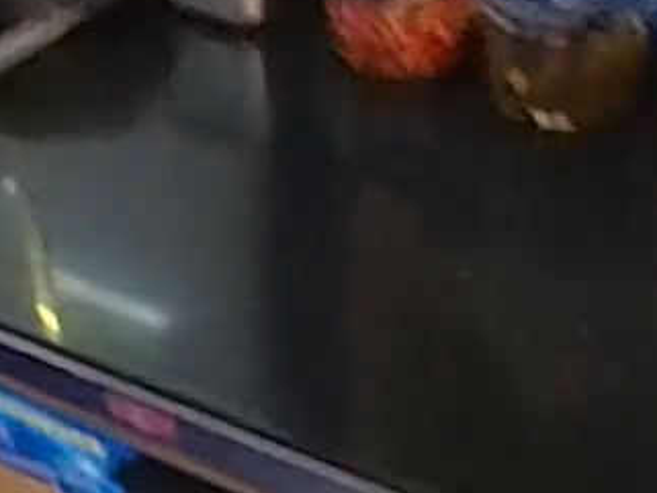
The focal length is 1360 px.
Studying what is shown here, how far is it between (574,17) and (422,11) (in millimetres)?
131

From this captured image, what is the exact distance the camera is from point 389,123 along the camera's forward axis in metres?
1.192

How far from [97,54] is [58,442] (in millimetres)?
334

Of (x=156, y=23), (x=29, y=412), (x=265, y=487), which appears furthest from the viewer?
(x=156, y=23)

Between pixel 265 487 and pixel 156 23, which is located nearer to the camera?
pixel 265 487

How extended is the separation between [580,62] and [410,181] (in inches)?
11.44

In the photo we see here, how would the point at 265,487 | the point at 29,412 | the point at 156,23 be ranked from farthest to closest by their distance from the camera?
the point at 156,23, the point at 29,412, the point at 265,487

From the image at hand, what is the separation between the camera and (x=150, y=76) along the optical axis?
44.96 inches

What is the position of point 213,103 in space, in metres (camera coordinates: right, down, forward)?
(-0.095, -0.119, 1.157)

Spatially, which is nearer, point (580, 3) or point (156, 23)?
point (580, 3)

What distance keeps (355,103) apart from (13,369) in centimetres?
43.4

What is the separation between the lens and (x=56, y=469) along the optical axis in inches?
39.15

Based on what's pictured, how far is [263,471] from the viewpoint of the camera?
0.853 metres

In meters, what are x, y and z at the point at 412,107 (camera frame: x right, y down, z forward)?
(0.072, -0.118, 1.174)

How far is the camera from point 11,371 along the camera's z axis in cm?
89.7

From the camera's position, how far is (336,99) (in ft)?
3.951

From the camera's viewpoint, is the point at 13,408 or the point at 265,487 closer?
the point at 265,487

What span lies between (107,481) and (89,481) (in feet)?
0.062

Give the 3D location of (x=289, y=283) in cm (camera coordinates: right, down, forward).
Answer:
(-3.7, 3.5, 129.2)

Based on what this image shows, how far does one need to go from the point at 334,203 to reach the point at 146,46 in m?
0.228

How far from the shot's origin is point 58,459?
983 millimetres

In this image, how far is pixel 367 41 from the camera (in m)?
1.043

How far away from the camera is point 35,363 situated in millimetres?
883
